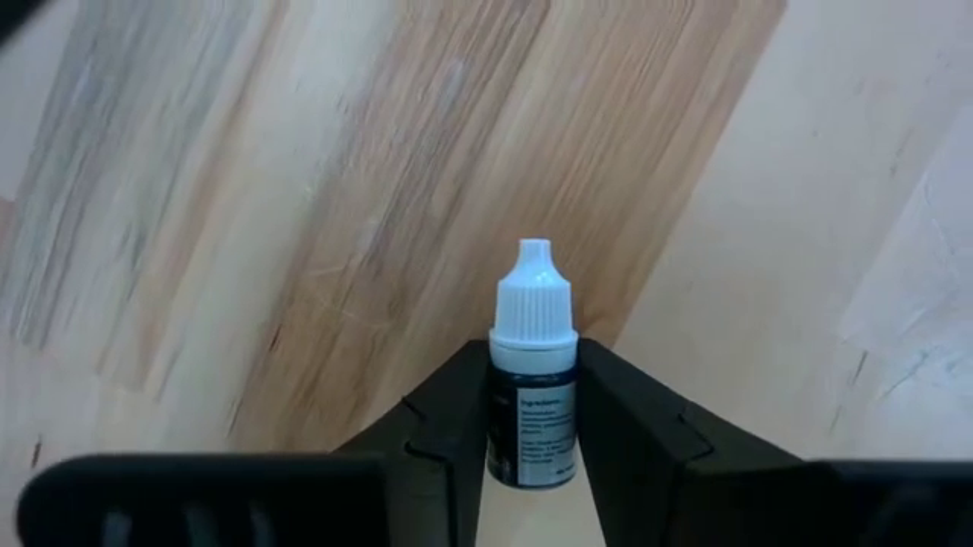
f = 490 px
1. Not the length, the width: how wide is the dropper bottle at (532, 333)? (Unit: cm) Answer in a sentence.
Edge to edge, the dropper bottle at (532, 333) spans 1.6 centimetres.
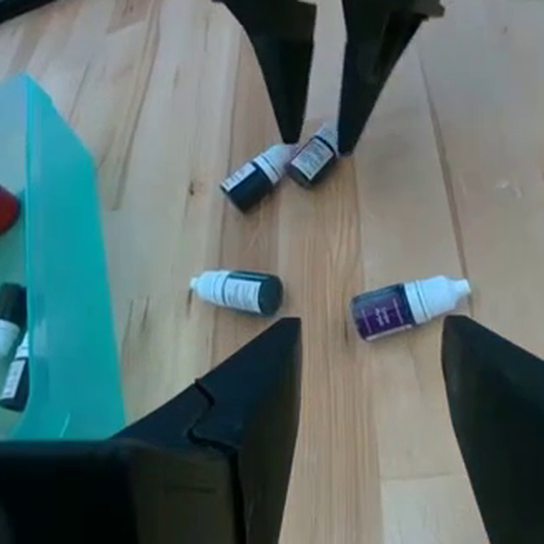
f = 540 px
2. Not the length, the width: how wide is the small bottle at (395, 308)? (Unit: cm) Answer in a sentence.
Edge to edge, the small bottle at (395, 308) spans 1.7 centimetres.
